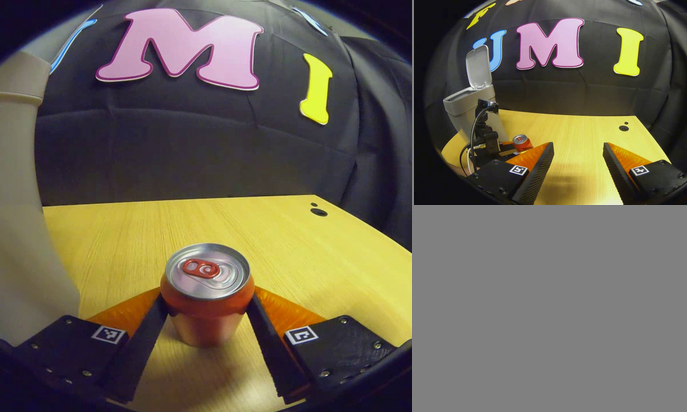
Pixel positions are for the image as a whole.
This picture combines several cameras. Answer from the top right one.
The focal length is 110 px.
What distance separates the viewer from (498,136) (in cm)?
37.9

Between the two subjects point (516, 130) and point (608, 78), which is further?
point (516, 130)

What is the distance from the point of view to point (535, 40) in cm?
42.1

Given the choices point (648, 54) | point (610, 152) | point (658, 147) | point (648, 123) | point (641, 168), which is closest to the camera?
point (641, 168)

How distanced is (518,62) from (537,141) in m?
0.449

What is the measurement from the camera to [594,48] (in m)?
0.382

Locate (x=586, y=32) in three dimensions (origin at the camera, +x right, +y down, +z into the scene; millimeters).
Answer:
(135, -361, 351)

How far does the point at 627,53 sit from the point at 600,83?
0.752ft

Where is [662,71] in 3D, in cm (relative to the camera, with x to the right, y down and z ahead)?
(62.0, -21.8, 30.8)

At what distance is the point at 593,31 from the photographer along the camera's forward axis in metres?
0.339

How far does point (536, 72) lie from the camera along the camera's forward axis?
0.511 m

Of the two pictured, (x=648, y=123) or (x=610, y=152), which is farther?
(x=648, y=123)

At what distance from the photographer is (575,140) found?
1.342 feet

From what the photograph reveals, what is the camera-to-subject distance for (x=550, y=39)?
0.405 meters

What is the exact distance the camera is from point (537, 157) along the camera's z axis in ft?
0.339

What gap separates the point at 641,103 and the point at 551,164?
607mm

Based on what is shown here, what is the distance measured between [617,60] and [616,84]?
0.141 meters

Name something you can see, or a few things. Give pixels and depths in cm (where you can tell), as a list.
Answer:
- can (522, 142): 27.9 cm
- cable (472, 136)
- bin (462, 108)
